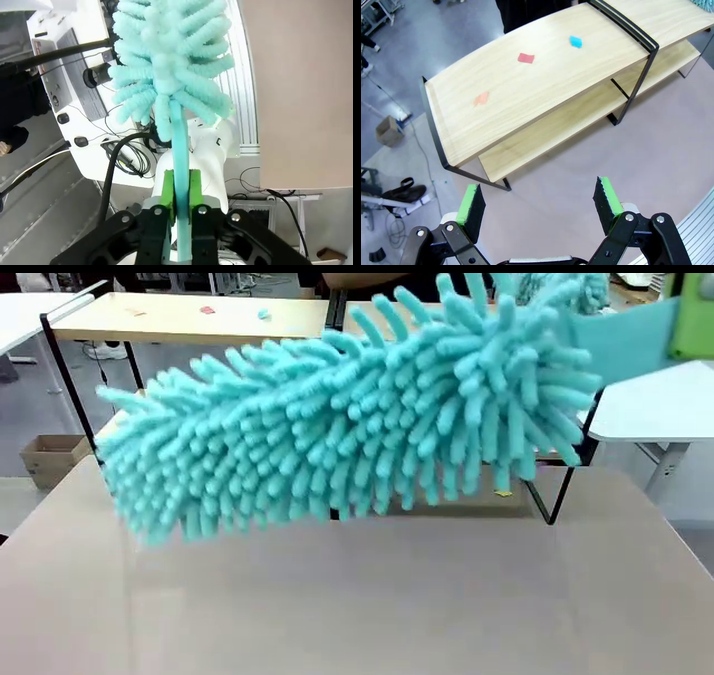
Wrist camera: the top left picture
Which is nearer in depth, the spot at pixel (232, 245) or the spot at pixel (196, 147)?
=> The spot at pixel (232, 245)
distance from camera to the spot at pixel (95, 194)?
=> 262.1 cm
What's the length of the vector from the spot at pixel (95, 194) to the spot at pixel (260, 160)?
=> 256.7 cm
which is nearer, the spot at pixel (303, 198) or the spot at pixel (260, 160)
=> The spot at pixel (260, 160)
Looking at this photo, what's the depth of the spot at pixel (205, 226)?
=> 9.1 cm
Could you estimate how far the spot at pixel (329, 32) is from the camera?
=> 37.3 cm
Roughly how far is the spot at pixel (232, 245) from the spot at pixel (303, 198) in the actual scene?
=> 188.3 cm
Compute the norm of the vector from the spot at pixel (329, 32) to the spot at pixel (196, 147).
=> 55.6 cm
